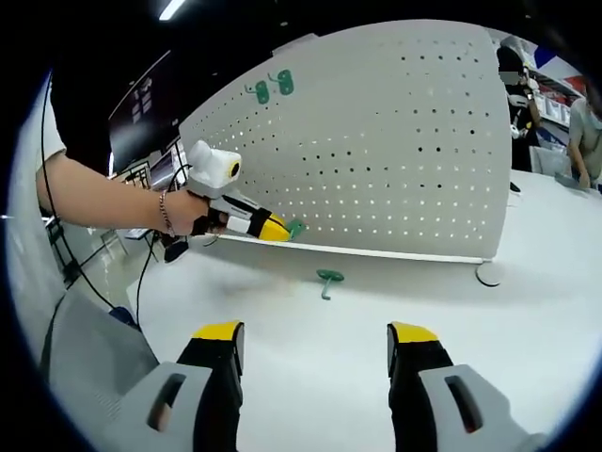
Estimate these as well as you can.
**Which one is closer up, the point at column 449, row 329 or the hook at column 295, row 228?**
point at column 449, row 329

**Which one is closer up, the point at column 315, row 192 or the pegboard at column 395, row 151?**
pegboard at column 395, row 151

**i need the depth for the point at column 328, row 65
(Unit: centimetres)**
21.1

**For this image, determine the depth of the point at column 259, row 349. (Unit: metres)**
0.217

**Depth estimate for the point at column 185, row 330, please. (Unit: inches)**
10.1

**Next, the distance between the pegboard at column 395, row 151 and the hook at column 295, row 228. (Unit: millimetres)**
184

